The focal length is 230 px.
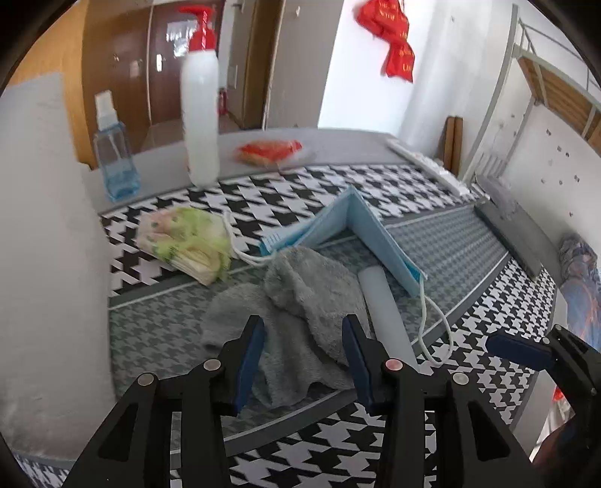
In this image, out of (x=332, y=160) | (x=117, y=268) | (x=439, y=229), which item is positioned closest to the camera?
(x=117, y=268)

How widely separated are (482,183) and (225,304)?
65.52 inches

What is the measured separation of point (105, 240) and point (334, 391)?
0.664 ft

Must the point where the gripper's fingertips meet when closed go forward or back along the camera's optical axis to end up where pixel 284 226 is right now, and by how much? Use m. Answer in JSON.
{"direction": "forward", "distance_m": 0.070}

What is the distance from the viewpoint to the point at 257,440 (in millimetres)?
92

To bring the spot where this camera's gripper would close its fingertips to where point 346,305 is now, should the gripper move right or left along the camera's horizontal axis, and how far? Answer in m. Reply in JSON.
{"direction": "right", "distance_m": 0.027}

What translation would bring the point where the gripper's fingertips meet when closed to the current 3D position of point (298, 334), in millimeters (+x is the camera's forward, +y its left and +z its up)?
(-7, 2, -6)

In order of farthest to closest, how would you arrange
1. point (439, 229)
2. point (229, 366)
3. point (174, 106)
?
point (174, 106), point (439, 229), point (229, 366)

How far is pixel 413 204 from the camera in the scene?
267 millimetres

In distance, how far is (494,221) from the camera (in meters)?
0.275

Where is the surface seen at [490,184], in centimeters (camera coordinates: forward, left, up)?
(109.2, -125.1, 51.2)

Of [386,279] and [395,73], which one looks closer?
[386,279]

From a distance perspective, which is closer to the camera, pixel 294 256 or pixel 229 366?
pixel 229 366

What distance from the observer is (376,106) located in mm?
1190

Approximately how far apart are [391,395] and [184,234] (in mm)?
148

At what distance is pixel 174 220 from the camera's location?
144 mm

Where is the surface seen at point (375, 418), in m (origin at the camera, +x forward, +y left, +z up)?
(0.107, -0.043, -0.091)

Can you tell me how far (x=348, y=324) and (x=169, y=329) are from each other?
0.108 metres

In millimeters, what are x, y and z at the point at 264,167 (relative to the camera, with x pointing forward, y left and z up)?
(266, 47, 116)

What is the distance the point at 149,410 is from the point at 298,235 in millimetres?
131

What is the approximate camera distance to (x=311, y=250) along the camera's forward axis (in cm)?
14.7

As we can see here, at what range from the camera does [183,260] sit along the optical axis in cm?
13.8

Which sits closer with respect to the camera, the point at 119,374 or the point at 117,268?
the point at 119,374

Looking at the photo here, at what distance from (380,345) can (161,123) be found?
149.75 inches

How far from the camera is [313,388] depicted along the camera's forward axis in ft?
0.384

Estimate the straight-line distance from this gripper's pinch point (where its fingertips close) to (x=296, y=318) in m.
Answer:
0.004

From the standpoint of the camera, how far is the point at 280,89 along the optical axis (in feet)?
4.528
